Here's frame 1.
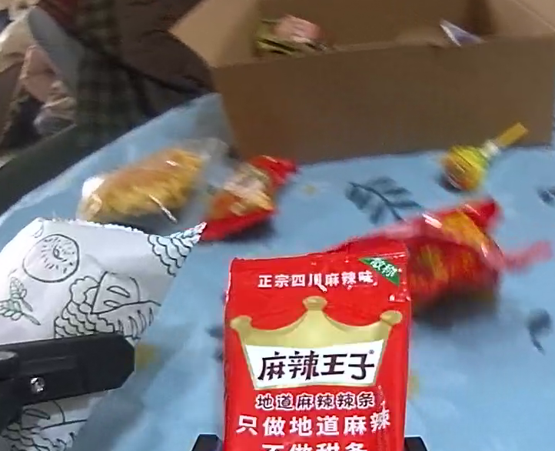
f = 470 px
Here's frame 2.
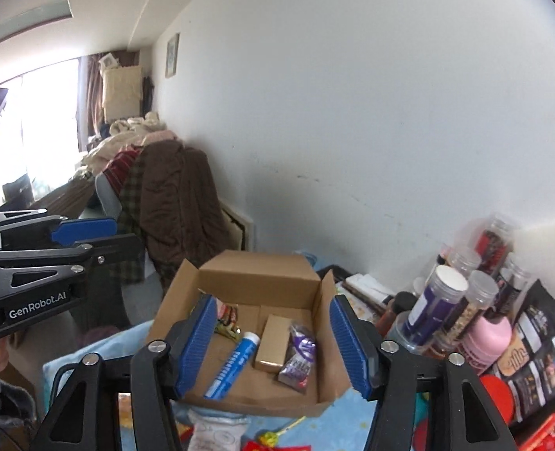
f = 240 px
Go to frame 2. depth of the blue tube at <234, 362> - 329 millimeters
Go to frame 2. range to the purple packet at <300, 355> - 338 millimeters
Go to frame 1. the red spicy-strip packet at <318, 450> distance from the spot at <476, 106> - 260 millimeters
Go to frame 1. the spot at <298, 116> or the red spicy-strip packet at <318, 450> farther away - The spot at <298, 116>
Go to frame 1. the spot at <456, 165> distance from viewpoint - 273 millimeters
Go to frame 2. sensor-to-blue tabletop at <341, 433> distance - 252 millimeters
